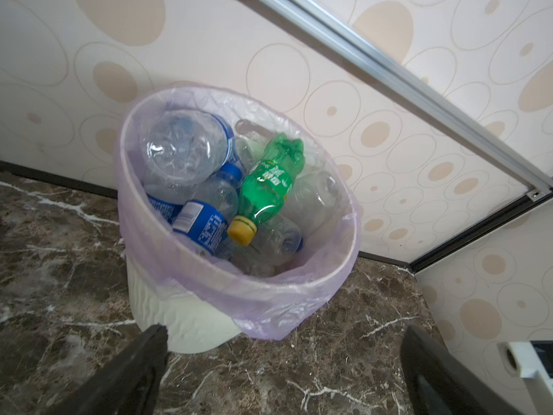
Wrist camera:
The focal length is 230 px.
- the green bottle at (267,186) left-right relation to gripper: left
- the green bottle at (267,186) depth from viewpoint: 28.4 cm
